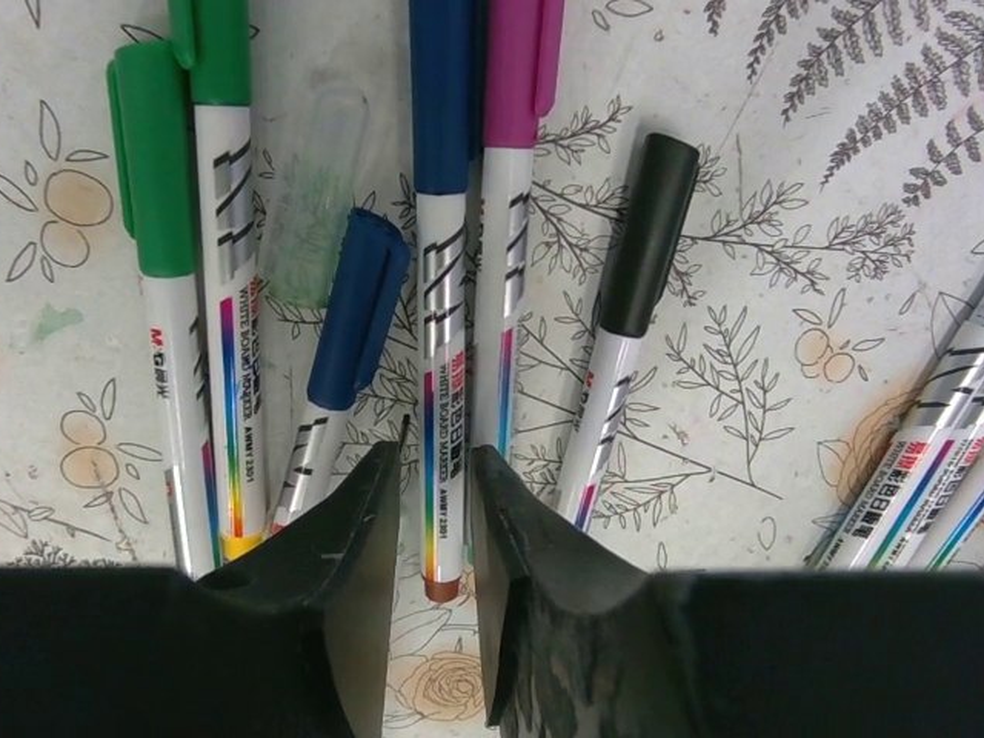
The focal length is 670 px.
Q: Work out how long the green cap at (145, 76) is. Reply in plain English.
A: Approximately 4 cm.
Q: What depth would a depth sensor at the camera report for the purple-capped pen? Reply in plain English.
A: That's 12 cm.
